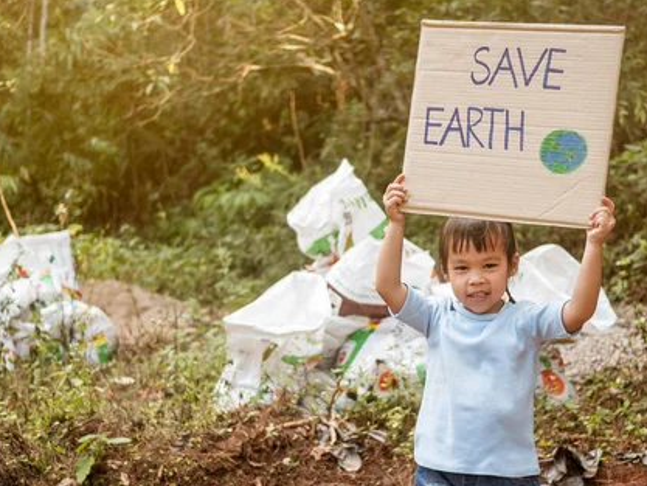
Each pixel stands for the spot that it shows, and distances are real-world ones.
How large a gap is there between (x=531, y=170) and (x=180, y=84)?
5.87 m

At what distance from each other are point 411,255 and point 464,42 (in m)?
2.03

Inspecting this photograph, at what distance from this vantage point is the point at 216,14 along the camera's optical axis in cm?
748

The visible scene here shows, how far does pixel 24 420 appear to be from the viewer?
335 centimetres

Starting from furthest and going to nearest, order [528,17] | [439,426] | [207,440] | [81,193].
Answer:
[81,193] → [528,17] → [207,440] → [439,426]

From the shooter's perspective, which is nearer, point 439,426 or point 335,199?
point 439,426

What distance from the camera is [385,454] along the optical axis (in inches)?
132

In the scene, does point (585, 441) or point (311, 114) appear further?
point (311, 114)

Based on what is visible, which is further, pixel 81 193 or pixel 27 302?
pixel 81 193

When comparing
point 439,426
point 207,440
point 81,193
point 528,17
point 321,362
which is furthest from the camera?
point 81,193

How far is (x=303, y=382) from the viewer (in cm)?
383

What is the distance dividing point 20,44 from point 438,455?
6696mm

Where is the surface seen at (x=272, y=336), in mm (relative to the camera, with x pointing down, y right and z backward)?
(361, -199, -3747)

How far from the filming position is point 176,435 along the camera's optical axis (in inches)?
131

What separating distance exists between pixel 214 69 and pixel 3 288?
12.0 ft

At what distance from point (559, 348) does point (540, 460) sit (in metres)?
1.21

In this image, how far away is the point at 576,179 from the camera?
2112 mm

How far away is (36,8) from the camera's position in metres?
7.67

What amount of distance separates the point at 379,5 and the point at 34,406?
14.8ft

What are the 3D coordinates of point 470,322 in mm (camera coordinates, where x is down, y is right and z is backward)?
(179, 333, -2171)

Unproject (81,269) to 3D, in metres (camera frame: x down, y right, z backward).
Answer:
(0.18, -1.61, -6.48)

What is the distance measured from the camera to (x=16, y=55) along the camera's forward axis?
25.9 ft

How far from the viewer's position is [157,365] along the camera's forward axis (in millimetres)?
4206
